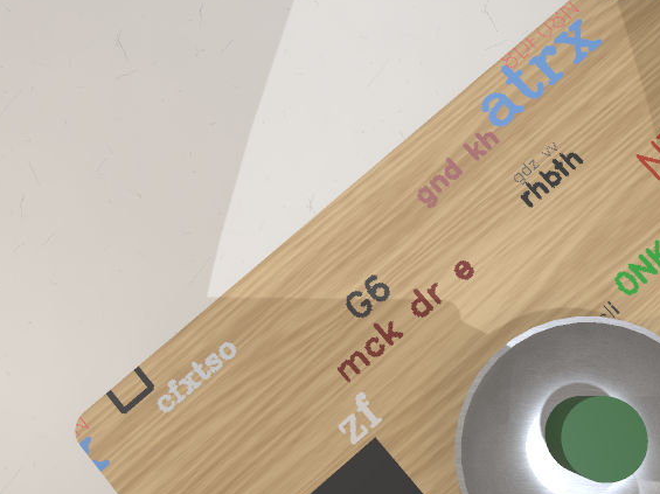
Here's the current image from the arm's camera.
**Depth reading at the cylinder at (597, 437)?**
15.3 inches.

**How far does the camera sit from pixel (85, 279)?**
18.6 inches.

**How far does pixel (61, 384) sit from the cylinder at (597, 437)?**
11.3 inches.

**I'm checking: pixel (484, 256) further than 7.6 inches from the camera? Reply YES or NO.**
YES.

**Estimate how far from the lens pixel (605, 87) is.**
18.5 inches.

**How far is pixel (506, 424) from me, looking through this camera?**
17.1 inches.

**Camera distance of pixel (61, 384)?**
18.3 inches.

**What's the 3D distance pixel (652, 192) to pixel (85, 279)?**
12.7 inches.

